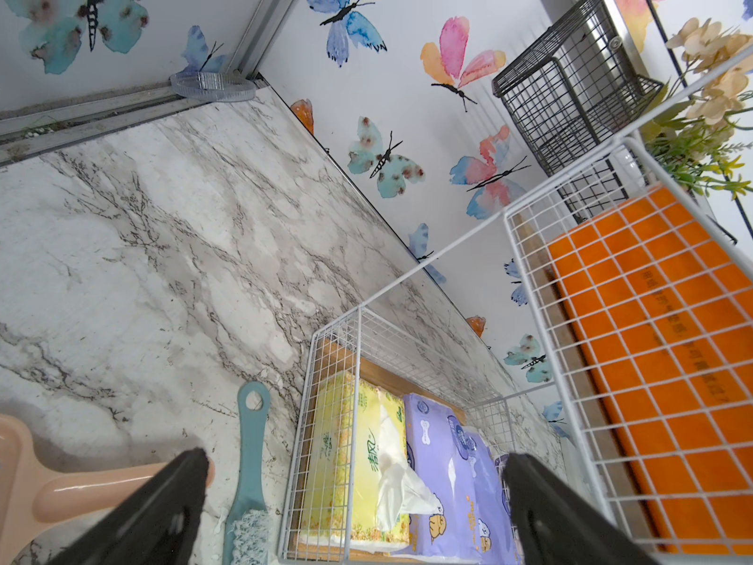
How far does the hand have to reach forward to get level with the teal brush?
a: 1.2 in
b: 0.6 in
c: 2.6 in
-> c
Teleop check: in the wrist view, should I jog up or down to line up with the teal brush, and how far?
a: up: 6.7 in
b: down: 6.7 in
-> b
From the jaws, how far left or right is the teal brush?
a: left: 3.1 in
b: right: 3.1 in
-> a
